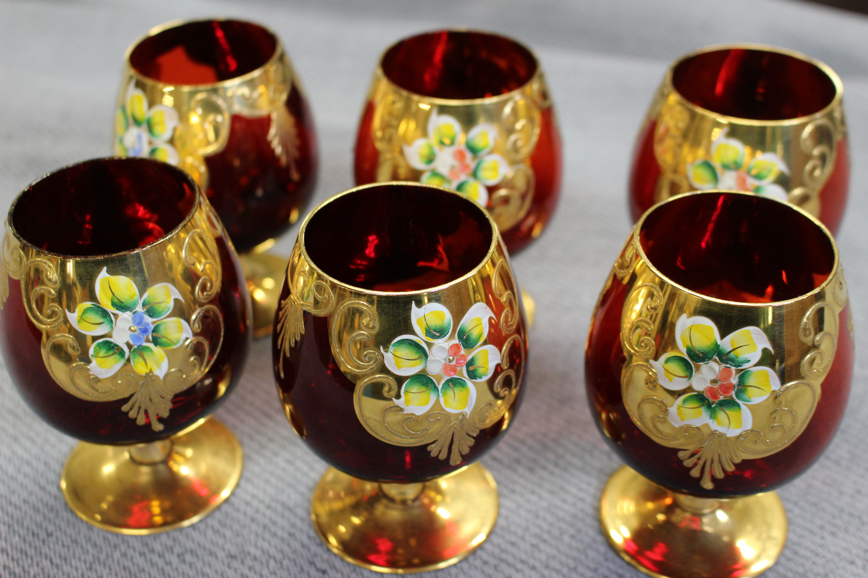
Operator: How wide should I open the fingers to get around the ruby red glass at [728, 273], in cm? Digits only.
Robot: 6.3
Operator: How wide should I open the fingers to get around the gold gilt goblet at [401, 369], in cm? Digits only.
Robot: 5.7
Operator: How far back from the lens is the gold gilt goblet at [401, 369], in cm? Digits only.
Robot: 30.8
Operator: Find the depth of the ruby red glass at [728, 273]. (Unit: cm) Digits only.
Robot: 36.8
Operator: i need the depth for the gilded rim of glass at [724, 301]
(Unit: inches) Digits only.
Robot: 12.0
